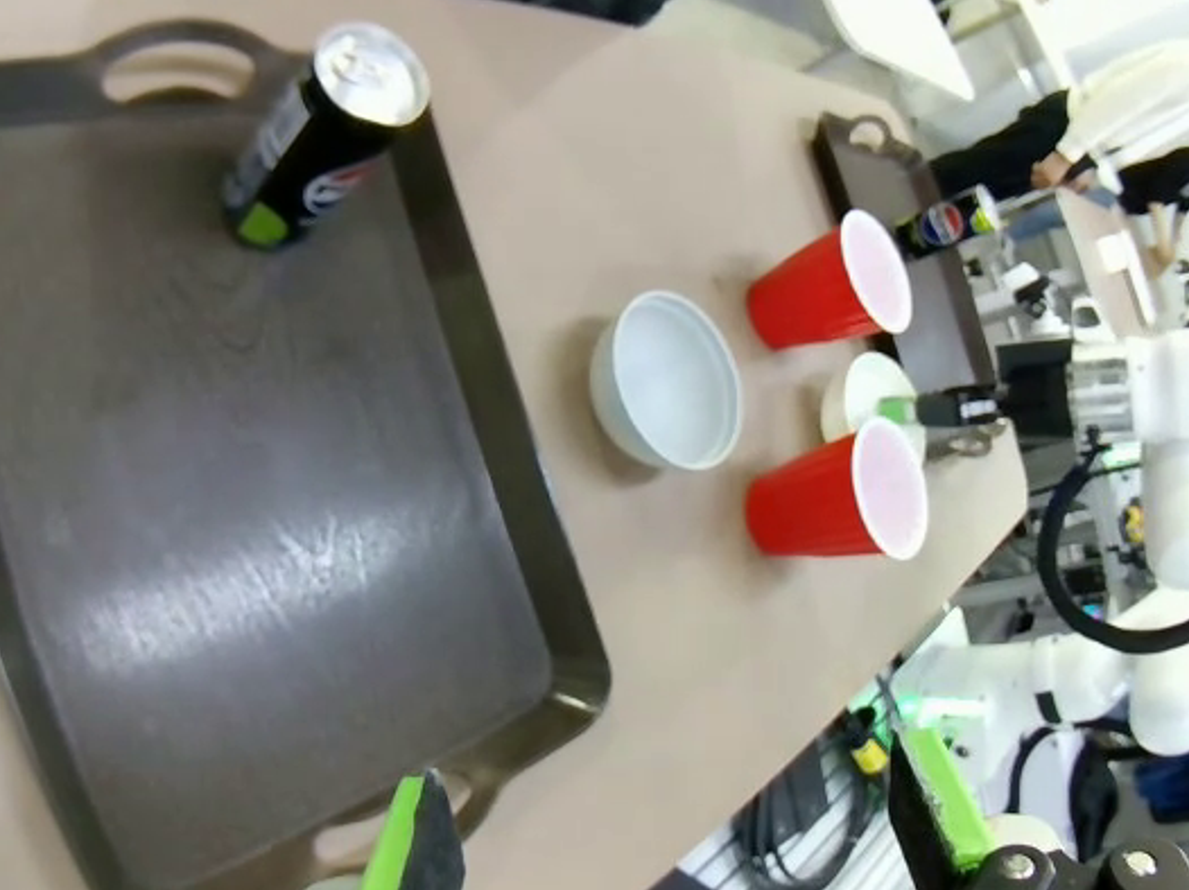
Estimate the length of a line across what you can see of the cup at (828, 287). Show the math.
Actual size ≈ 7.8 cm
Endpoints: (821, 237), (835, 338)
Size in the image = √((835 - 821)² + (338 - 237)²) = 102 px
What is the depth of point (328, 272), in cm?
41.2
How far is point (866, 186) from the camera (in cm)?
88.1
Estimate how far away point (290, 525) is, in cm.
37.2
